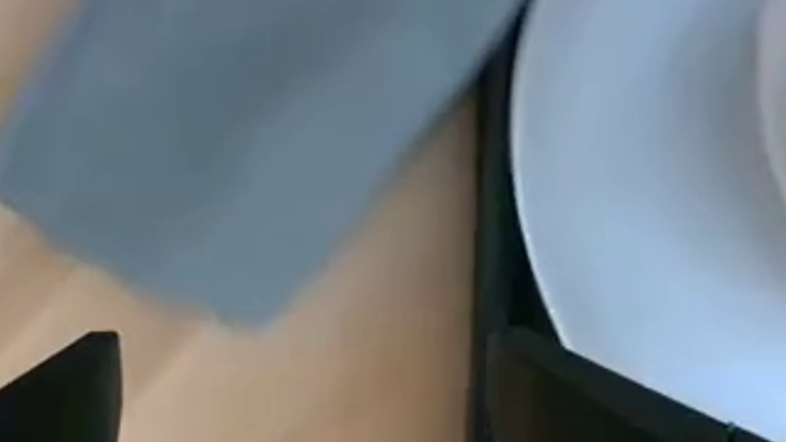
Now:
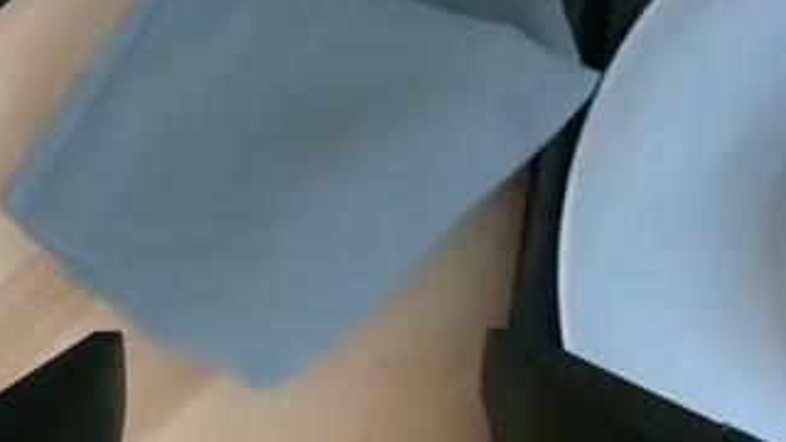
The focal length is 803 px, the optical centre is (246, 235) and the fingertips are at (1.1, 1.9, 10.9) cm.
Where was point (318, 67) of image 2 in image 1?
[261, 9]
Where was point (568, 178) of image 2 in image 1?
[512, 106]
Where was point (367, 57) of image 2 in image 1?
out of view
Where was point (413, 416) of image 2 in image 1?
[393, 344]
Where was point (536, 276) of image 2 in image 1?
[497, 215]
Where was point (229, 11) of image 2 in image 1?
out of view
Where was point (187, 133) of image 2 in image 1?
[145, 90]
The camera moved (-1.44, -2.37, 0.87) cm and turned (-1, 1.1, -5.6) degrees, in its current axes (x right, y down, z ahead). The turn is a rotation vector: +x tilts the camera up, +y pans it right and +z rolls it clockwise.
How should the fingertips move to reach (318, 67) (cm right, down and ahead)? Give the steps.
Same point in image 1: (261, 9)
Lens distortion: small
Corrected for the turn = (261, 9) rotated by (1, -1.1, 5.6) degrees = (268, -4)
Shift in y = -4 - 67 = -71 px
Pixels from centre = -4 - 235 = -239 px
Depth = (focal length * move down - pixels from centre * move ahead) / shift = (803 * (-2.37) - (-239) * 0.87) / (-71) = (-1903.11 - (-207.93)) / (-71) = -1695.18 / (-71) = 23.9 cm
Right of the camera = (x - centre x) * depth / focal length = (318 - 246) * 23.9 / 803 = 2.1 cm
Down from the camera = (y - centre y) * depth / focal length = (67 - 235) * 23.9 / 803 = -5.0 cm
From the fingertips = (right, down, depth) - fingertips = (2.1, -5.0, 23.9) - (1.1, 1.9, 10.9) = (1.0, -6.9, 13.0) cm
Between the fingers? no
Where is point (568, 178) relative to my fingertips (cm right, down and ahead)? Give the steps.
Same point in image 1: (512, 106)
Lens distortion: small
Corrected for the turn = (512, 106) rotated by (1, -1.1, 5.6) degrees = (508, 118)
Shift in x = 508 - 568 = -60 px
Pixels from centre = 508 - 246 = 262 px
Depth = (focal length * move right - pixels from centre * move ahead) / shift = (803 * (-1.44) - 262 * 0.87) / (-60) = (-1156.32 - 227.94) / (-60) = -1384.26 / (-60) = 23.1 cm
Right of the camera = (x - centre x) * depth / focal length = (568 - 246) * 23.1 / 803 = 9.3 cm
Down from the camera = (y - centre y) * depth / focal length = (178 - 235) * 23.1 / 803 = -1.6 cm
From the fingertips = (right, down, depth) - fingertips = (9.3, -1.6, 23.1) - (1.1, 1.9, 10.9) = (8.2, -3.5, 12.2) cm
Between the fingers? no
